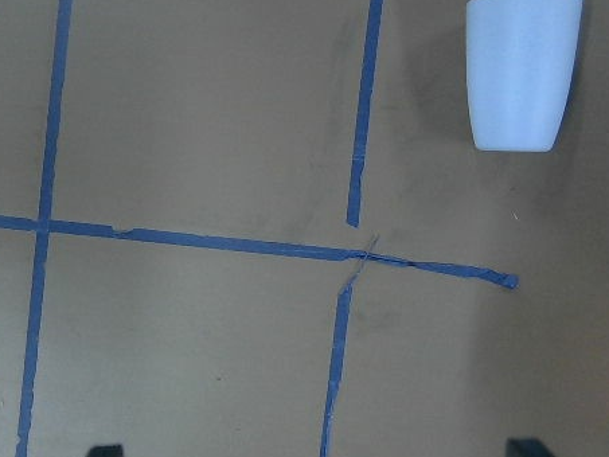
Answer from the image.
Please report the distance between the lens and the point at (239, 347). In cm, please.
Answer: 49 cm.
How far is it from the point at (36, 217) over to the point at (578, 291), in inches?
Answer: Straight line: 17 in.
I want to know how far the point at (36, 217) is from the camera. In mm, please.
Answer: I'd say 483 mm.
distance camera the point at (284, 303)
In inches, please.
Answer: I'd estimate 20 in.
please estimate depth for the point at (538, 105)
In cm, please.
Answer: 44 cm from the camera.
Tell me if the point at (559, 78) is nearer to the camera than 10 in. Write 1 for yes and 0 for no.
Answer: 0
